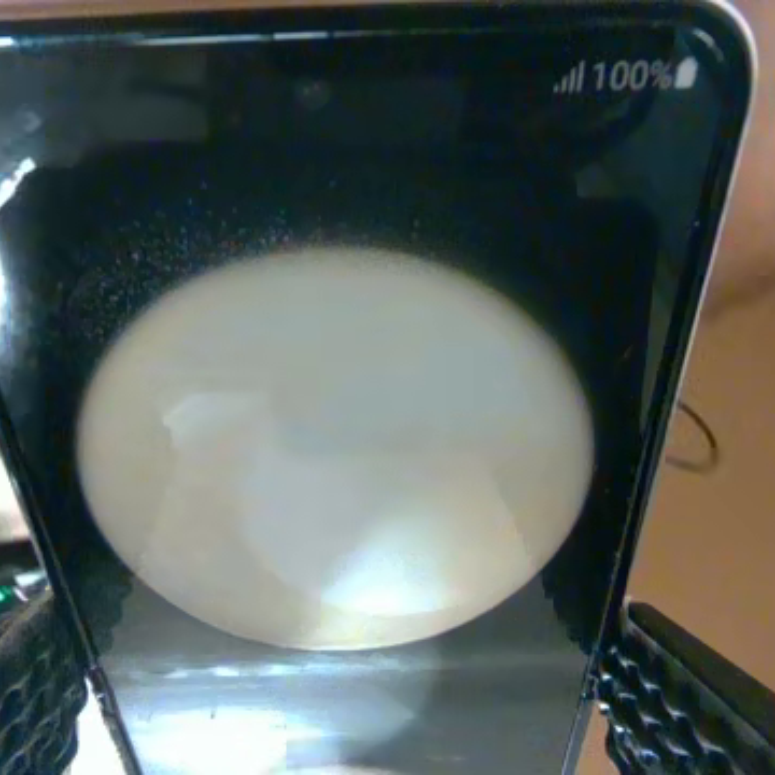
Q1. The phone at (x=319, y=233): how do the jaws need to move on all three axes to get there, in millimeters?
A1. 2 millimetres to the left, 57 millimetres up and 7 millimetres back

